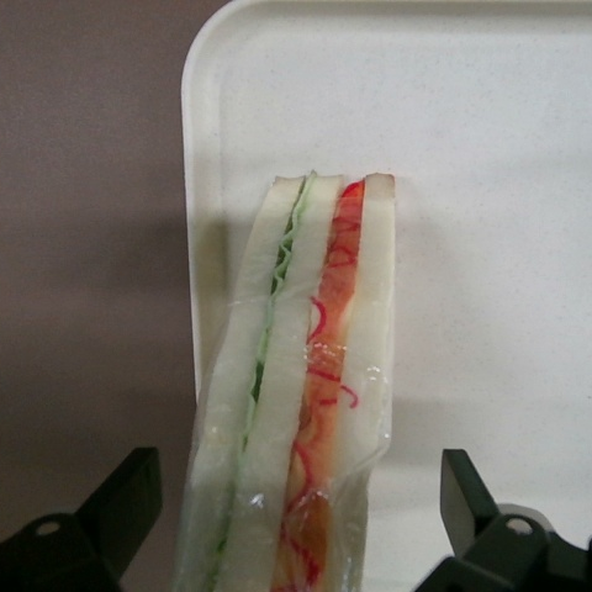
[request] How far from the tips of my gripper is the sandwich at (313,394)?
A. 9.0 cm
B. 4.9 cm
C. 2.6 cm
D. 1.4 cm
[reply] B
